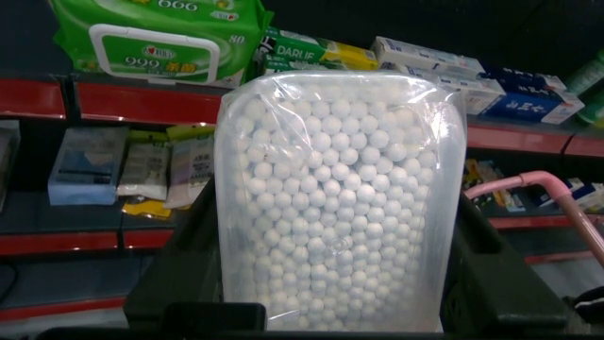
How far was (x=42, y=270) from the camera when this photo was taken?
34.82 inches

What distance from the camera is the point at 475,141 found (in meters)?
0.54

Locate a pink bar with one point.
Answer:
(558, 189)

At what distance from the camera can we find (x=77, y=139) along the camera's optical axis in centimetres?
68.6

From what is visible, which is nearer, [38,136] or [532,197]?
[38,136]

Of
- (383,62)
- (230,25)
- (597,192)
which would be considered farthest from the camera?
(597,192)

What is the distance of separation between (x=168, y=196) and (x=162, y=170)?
2.80 inches

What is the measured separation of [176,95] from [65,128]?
0.51 m

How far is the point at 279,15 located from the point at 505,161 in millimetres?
1003

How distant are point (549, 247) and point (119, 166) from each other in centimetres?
172.6

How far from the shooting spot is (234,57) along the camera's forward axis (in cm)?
33.2

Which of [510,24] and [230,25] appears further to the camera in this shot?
[510,24]

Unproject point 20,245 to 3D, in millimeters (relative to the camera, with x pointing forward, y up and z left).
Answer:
(616, -145, 538)

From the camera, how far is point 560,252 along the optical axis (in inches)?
54.92

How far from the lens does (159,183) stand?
68.6 cm

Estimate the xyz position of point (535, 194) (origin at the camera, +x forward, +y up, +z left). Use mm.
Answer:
(1064, -80, -827)

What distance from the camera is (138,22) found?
11.06 inches

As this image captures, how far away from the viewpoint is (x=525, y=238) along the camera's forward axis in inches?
54.71
